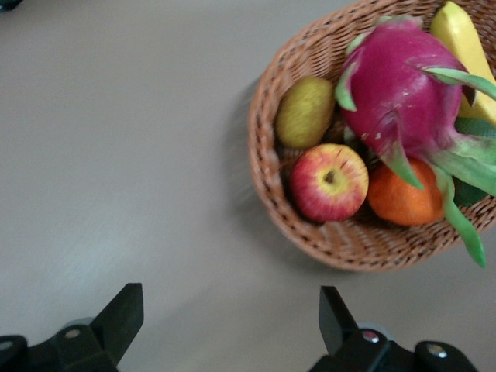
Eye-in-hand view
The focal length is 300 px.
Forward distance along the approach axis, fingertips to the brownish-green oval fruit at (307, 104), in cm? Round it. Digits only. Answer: 11
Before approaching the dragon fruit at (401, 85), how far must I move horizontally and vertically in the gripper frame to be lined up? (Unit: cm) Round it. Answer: right by 13, then up by 14
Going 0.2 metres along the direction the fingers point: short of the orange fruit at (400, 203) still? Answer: No.
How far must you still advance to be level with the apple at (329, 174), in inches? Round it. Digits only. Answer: 4
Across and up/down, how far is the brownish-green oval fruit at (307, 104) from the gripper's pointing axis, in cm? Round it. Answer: right by 6, then up by 13
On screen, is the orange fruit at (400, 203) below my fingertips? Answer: No.
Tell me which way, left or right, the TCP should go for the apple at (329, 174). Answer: right
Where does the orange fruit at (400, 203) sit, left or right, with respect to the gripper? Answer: right
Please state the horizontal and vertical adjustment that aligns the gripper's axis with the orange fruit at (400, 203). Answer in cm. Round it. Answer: right by 14, then up by 4
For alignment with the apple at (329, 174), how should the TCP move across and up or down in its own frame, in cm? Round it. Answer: right by 8, then up by 7
